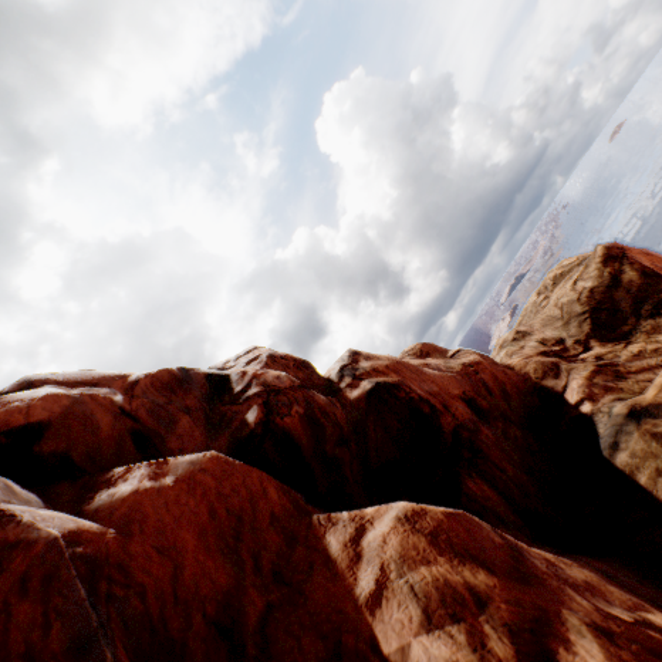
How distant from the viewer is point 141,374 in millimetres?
9252

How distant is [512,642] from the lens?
3.93 m

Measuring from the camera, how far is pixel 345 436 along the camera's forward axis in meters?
10.0

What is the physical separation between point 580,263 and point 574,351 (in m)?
6.69

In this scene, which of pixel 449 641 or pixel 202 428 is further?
pixel 202 428

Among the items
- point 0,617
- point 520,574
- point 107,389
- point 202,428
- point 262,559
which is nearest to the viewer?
point 0,617

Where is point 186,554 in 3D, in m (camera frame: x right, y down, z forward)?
(-1.47, 2.32, 4.98)

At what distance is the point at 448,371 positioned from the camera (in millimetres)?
14382

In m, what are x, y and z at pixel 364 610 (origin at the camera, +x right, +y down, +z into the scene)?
(0.36, 2.80, 4.65)

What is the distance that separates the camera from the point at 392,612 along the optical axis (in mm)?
4456

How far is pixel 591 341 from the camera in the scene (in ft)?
51.0

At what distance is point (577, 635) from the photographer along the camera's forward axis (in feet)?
13.0

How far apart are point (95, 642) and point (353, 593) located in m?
2.51

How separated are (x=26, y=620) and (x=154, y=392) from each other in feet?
20.7

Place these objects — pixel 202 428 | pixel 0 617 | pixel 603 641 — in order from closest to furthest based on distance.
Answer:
pixel 0 617, pixel 603 641, pixel 202 428

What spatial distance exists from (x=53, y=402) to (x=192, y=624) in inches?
162

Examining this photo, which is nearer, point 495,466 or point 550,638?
point 550,638

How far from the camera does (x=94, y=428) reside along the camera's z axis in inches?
285

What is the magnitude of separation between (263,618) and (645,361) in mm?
12838

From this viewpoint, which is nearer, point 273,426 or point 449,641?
point 449,641

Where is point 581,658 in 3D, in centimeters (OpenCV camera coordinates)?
(212, 275, 372)

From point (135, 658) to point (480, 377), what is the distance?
1168 cm

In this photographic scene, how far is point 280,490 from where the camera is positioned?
21.8 feet
